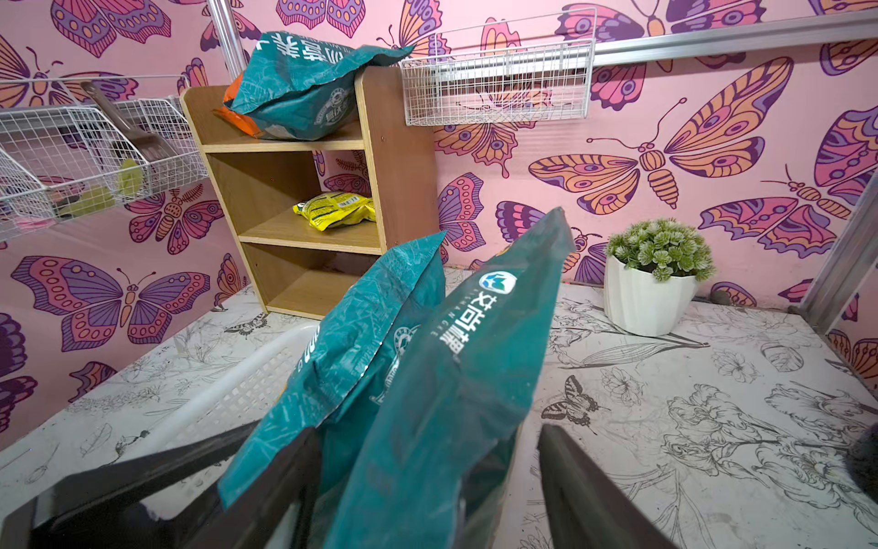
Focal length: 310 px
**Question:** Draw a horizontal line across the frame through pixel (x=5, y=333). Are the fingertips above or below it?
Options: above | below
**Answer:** below

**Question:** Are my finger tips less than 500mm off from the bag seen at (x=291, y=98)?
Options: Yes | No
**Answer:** Yes

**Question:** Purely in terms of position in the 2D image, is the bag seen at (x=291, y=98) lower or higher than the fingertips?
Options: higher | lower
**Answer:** higher

